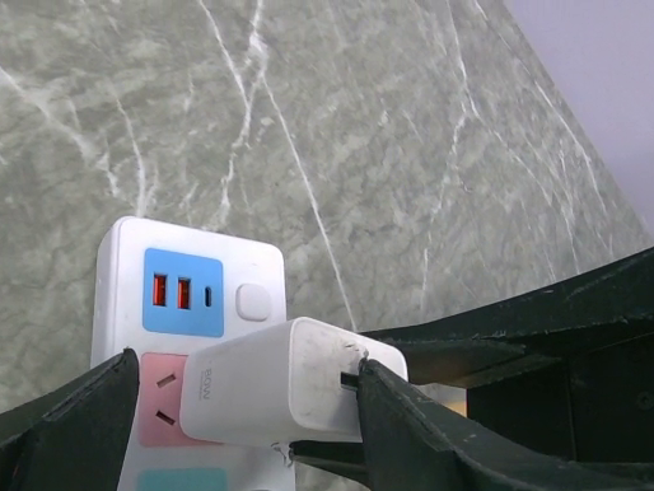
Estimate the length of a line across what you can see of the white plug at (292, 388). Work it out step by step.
Actual span ≈ 3.4 cm
Opposite edges: (289, 322), (296, 439)
Span in pixels = √((296 - 289)² + (439 - 322)²) = 117 px
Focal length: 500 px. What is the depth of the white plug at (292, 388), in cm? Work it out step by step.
Depth = focal length · actual span / span in pixels = 500 · 3.4 / 117 = 14.5 cm
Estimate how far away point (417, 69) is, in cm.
39.4
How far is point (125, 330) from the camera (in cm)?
18.2
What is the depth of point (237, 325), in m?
0.208
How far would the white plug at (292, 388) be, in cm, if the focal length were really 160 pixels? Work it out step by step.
Depth = focal length · actual span / span in pixels = 160 · 3.4 / 117 = 4.6 cm
